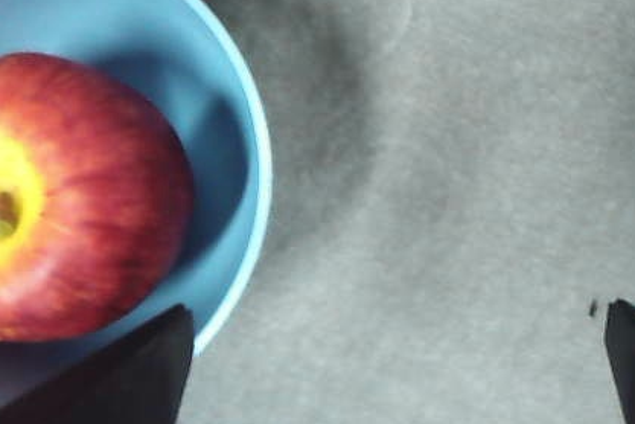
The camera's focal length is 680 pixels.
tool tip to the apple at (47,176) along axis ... 0.036 m
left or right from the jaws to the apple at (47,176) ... left
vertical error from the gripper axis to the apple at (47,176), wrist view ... 0.014 m up
